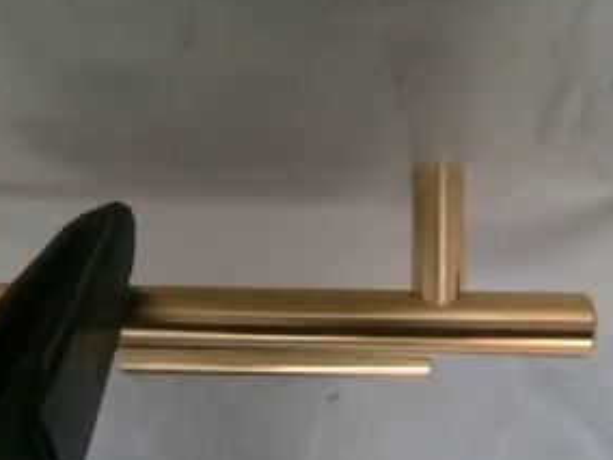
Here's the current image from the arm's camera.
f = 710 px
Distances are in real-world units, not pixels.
* **direct distance point 113,448–point 178,420:** 0.049m.
* **point 521,456 camera distance:** 0.492m.
* **point 521,456 distance from point 400,441:** 0.088m.
* **est. distance point 208,439 to point 437,422:** 0.165m.
